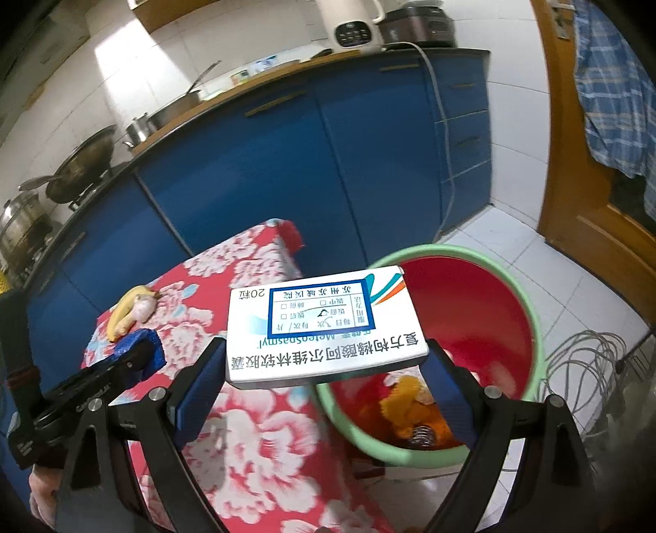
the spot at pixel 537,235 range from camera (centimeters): 84.7
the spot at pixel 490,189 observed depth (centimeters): 100.2
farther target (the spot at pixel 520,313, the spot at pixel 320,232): spot at pixel 320,232
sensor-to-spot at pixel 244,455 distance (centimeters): 17.6
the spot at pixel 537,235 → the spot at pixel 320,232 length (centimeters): 99.5
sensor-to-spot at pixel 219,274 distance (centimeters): 39.1
